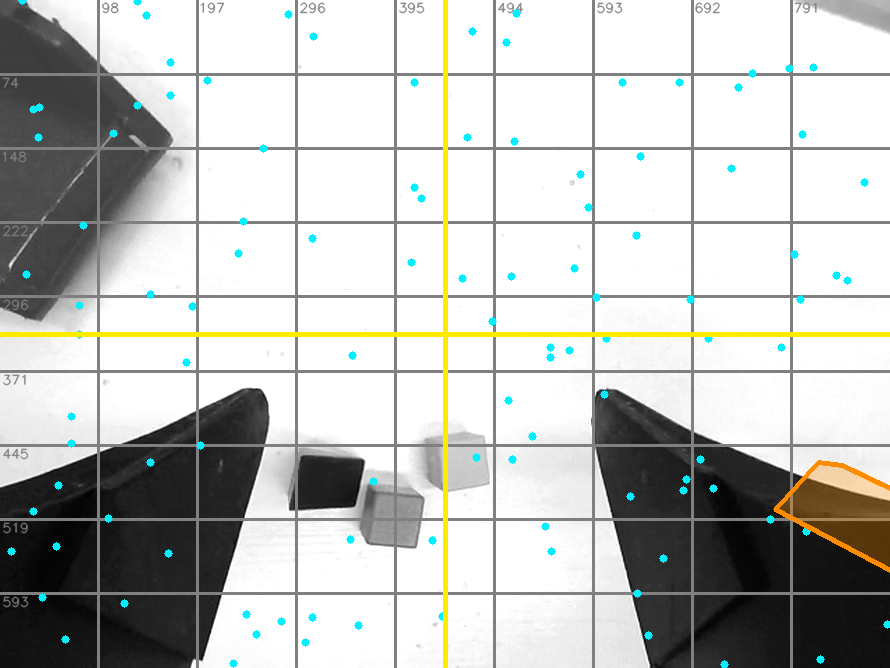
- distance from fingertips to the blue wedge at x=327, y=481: 7 inches
